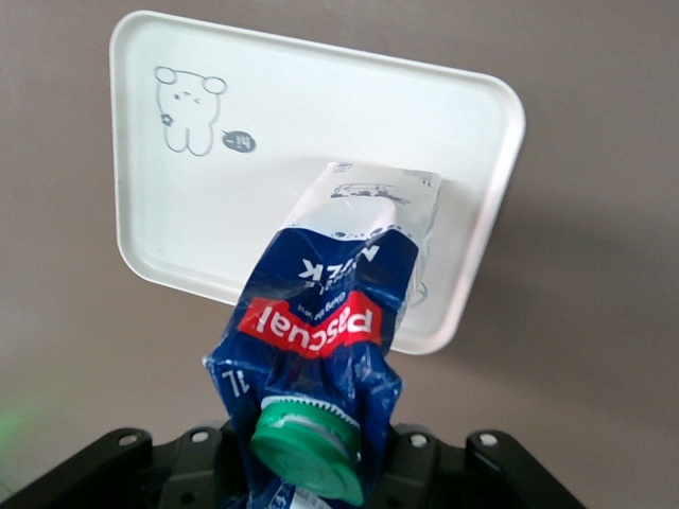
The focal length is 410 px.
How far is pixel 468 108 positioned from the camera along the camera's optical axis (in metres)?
0.281

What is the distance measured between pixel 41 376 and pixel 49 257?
0.551 feet

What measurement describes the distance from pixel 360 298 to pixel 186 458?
6.6cm

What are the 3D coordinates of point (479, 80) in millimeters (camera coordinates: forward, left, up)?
(271, -91, 117)

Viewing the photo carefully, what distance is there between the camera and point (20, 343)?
46.6 centimetres

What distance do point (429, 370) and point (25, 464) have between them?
56.6cm

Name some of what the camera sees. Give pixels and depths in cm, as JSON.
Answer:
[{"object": "milk", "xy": [340, 309], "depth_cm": 13.3}, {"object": "tray", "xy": [213, 213], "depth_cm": 35.4}]

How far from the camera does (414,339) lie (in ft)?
1.131

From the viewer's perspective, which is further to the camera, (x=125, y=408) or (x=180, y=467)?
(x=125, y=408)

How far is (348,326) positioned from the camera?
0.408ft

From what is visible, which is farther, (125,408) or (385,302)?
(125,408)

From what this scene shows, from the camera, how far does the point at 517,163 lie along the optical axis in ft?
0.947

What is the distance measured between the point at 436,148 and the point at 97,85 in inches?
11.03

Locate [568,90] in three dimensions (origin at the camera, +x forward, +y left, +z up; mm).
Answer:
(267, -148, 109)

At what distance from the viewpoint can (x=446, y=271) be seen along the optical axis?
1.057 feet

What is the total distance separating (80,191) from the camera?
14.78 inches

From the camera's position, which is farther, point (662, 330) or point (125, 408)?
point (125, 408)

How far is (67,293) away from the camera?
424mm
